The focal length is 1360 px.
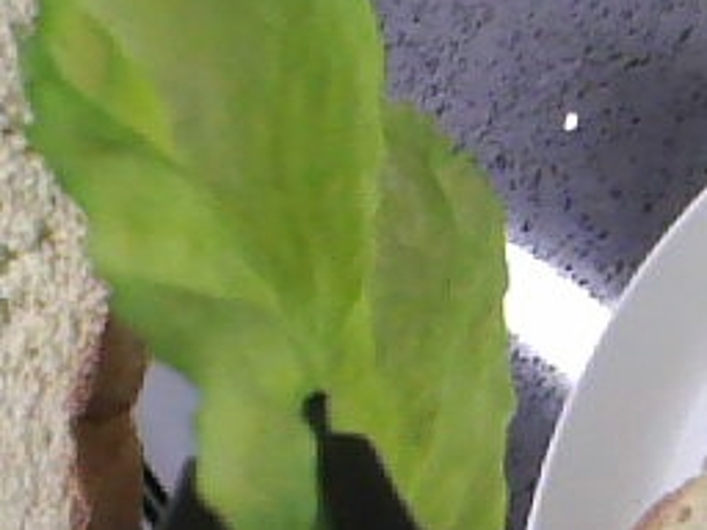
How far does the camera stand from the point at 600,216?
0.318 metres

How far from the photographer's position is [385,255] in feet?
0.455

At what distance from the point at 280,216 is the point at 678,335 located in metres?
0.166

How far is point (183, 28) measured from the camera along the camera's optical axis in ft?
0.379

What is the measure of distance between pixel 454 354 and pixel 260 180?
3.9 cm

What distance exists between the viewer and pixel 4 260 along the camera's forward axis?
24.1 cm

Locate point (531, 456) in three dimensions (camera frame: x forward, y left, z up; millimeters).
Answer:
(308, -39, -42)

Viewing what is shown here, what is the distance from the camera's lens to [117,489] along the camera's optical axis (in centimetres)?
24.8

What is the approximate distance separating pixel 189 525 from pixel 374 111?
0.152 ft

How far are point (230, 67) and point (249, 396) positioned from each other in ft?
0.095

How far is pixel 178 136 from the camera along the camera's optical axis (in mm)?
111

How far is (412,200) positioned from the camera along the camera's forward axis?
14.8 cm

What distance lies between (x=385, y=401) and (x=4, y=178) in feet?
0.418

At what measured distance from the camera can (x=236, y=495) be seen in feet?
0.333

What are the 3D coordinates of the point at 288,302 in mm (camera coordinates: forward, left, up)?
(113, 5, -3)

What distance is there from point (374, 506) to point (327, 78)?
1.62 inches

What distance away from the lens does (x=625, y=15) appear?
33.7cm

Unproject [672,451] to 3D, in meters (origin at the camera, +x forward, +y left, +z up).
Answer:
(0.266, -0.060, -0.035)
